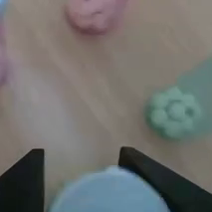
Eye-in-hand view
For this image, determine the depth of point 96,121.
131mm.
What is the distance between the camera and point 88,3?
124mm.
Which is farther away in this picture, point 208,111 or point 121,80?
Point 121,80.
